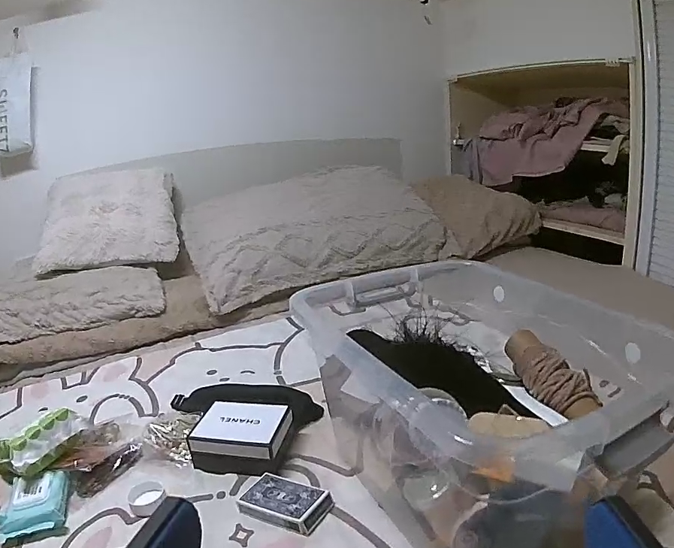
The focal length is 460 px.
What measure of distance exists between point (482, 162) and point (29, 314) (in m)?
1.468

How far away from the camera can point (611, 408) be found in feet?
0.794

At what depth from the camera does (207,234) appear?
119.1cm

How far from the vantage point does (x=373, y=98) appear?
1.570m

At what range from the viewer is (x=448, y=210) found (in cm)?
138.7

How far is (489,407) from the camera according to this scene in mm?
443

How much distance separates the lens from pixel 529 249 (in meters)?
1.379

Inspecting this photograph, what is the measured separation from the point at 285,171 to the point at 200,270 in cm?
50.9

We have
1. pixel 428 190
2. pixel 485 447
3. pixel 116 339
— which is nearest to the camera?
pixel 485 447

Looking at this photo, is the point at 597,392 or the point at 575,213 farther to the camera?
the point at 575,213

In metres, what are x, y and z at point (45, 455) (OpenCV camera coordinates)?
(-0.397, 0.214, 0.491)

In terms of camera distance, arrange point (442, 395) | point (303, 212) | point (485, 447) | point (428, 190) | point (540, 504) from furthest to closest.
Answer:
point (428, 190)
point (303, 212)
point (442, 395)
point (540, 504)
point (485, 447)

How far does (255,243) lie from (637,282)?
38.25 inches

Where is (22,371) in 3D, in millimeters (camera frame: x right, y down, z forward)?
(-696, 169, 826)

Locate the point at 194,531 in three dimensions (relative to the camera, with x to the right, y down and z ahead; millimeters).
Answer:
(-37, 61, 97)

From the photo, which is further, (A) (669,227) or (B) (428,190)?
(B) (428,190)

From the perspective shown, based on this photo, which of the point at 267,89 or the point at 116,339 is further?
the point at 267,89

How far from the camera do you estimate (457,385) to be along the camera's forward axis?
0.448 metres

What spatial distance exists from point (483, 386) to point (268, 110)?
1.239 meters

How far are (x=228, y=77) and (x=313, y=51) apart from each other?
302mm

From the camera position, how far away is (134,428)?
24.10 inches

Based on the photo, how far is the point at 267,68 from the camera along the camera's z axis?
1.392 m

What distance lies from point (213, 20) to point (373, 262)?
3.080 feet
